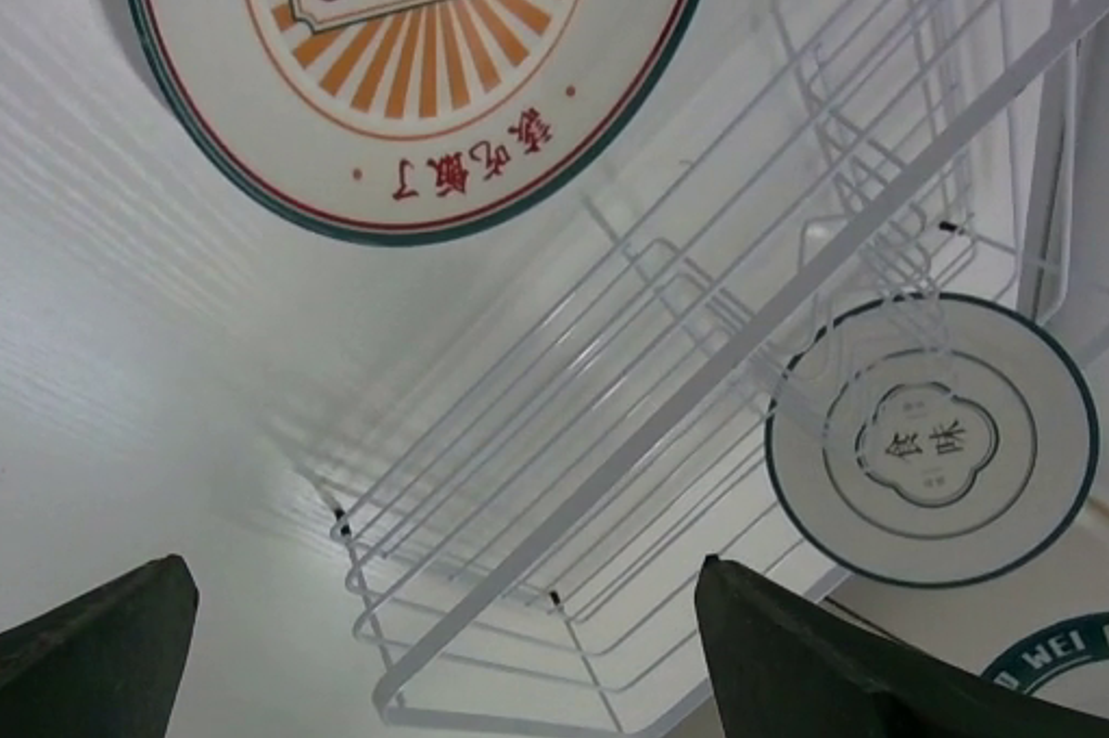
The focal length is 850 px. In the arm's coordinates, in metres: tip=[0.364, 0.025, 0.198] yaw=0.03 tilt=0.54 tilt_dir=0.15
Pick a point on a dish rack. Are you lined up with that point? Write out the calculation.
Dish rack: pixel (526, 545)
Going straight down, the gripper lands at: (135, 144)
Offset right in the picture: about 0.081 m
Offset up in the picture: about -0.140 m
Picture right, in the arm's axes = (cos(yaw), sin(yaw)) = (cos(0.03), sin(0.03)) = (1.000, 0.030)
Picture up, in the arm's axes = (-sin(yaw), cos(yaw)) = (-0.030, 1.000)
Move = offset right * picture right + offset up * picture up = 0.081 * (1.000, 0.030) + (-0.140) * (-0.030, 1.000) = (0.085, -0.138) m
New position = tip + move = (0.364, 0.025) + (0.085, -0.138) = (0.449, -0.113) m
Distance to move = sqrt(0.085^2 + (-0.138)^2) = 0.162 m
Lined up (within 0.02 m)? 0.162 >= 0.02, so no
